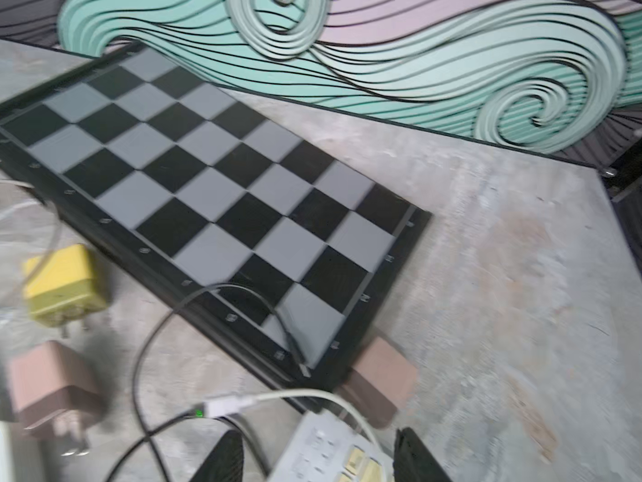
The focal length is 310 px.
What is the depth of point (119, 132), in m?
0.265
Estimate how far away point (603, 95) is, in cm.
36.5
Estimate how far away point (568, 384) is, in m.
0.259
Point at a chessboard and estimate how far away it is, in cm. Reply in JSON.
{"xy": [193, 189], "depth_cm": 24.7}
